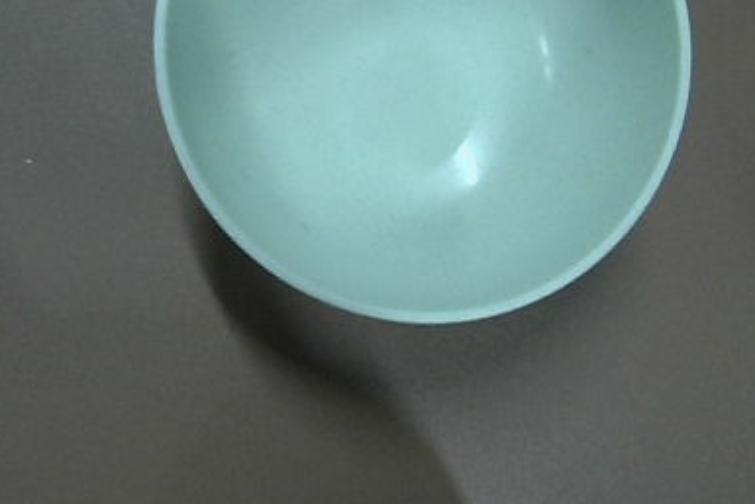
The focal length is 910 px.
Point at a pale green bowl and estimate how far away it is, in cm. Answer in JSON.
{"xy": [424, 16], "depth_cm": 27.4}
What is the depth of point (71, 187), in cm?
26.7
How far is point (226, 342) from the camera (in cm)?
27.2
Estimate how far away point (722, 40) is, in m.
0.292
